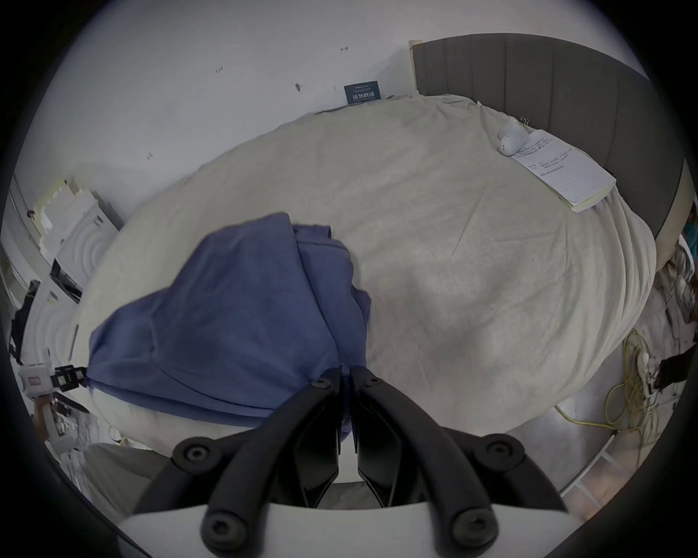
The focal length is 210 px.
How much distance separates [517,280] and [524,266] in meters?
0.021

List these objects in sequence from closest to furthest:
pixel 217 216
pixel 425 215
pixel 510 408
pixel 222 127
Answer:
pixel 510 408 < pixel 425 215 < pixel 217 216 < pixel 222 127

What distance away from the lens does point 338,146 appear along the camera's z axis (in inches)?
13.42

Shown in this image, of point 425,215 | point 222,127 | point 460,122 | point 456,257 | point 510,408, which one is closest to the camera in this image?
point 510,408

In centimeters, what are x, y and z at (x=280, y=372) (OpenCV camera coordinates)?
(-5.2, 7.0, 14.0)

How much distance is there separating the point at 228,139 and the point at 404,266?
1.246m

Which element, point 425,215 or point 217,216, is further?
point 217,216

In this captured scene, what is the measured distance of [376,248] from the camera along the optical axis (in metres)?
0.192

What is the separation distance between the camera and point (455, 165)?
25.5 centimetres

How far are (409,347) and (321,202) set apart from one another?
19.9 cm

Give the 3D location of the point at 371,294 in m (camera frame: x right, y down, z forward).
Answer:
(0.018, 0.012, 0.167)

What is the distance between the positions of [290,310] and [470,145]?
40.3 cm

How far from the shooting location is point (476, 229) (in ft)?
0.609

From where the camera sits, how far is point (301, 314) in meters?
0.154

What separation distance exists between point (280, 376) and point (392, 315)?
9.7 cm

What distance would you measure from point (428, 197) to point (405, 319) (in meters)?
0.157

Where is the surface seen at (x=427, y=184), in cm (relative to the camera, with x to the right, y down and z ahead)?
(10.1, -12.3, 23.7)

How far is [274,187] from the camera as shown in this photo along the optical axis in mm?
292

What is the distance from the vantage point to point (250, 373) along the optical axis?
0.143 meters

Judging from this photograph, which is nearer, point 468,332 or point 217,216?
point 468,332

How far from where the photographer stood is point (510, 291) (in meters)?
0.144

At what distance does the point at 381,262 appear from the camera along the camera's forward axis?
0.182 m

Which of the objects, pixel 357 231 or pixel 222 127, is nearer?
pixel 357 231
